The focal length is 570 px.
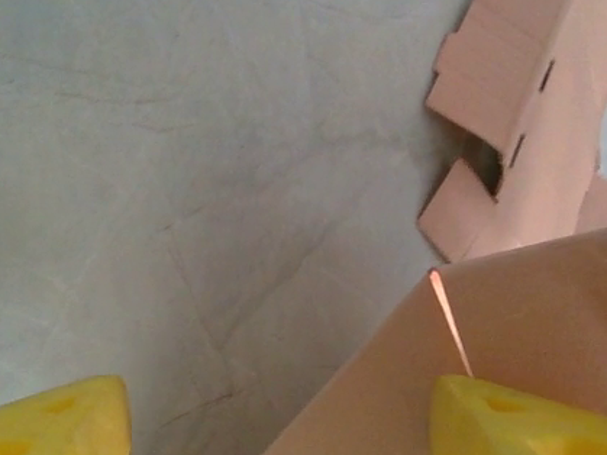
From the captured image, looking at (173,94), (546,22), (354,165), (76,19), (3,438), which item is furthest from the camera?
(546,22)

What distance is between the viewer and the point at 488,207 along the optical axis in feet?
0.904

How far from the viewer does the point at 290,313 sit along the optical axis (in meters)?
0.182

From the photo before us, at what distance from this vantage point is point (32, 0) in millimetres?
101

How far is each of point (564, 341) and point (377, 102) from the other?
12.8cm

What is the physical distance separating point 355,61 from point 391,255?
0.080 metres

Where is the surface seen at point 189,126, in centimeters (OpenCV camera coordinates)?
(-2.8, -2.4, 13.6)

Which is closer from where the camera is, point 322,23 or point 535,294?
point 535,294

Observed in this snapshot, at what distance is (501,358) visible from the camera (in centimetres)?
9.2

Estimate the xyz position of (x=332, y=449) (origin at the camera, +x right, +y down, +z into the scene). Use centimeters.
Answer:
(0.5, 4.2, 11.1)

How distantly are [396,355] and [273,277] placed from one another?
7.4cm

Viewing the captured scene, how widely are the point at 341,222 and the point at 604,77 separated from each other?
30.2 centimetres

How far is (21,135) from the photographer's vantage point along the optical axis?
10.4 centimetres

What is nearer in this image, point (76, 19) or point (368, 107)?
point (76, 19)

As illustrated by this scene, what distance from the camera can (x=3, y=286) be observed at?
107 mm

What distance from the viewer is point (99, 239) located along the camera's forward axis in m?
0.122

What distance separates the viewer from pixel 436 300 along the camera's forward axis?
0.098 metres

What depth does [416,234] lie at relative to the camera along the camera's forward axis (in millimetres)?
241

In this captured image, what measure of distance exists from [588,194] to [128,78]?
37.0cm

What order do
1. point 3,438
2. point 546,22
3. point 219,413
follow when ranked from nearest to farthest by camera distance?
point 3,438
point 219,413
point 546,22

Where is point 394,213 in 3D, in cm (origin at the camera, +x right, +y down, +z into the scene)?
(3.5, -0.6, 22.3)

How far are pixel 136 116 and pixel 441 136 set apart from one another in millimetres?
154

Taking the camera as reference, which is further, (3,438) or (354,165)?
(354,165)
